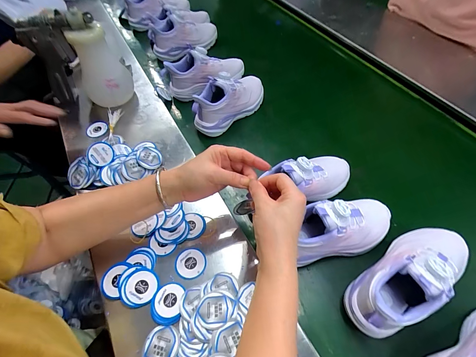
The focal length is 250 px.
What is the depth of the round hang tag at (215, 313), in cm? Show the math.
Endpoints: (224, 294), (204, 328)
True size ≈ 5.6 cm
Apparent size = √((224 − 204)² + (328 − 294)²) = 39 px
Depth = focal length × true size / apparent size = 250 × 5.6 / 39 = 35.9 cm
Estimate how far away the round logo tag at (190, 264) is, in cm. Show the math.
Endpoints: (174, 264), (206, 264)
True size ≈ 5.1 cm
Apparent size = 206 − 174 = 32 px
Depth = focal length × true size / apparent size = 250 × 5.1 / 32 = 39.8 cm
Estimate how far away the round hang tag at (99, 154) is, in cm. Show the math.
Endpoints: (86, 154), (114, 154)
True size ≈ 5.4 cm
Apparent size = 114 − 86 = 28 px
Depth = focal length × true size / apparent size = 250 × 5.4 / 28 = 48.2 cm
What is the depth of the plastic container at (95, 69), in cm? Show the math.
Endpoints: (91, 23), (120, 105)
True size ≈ 19.1 cm
Apparent size = √((120 − 91)² + (105 − 23)²) = 87 px
Depth = focal length × true size / apparent size = 250 × 19.1 / 87 = 54.9 cm
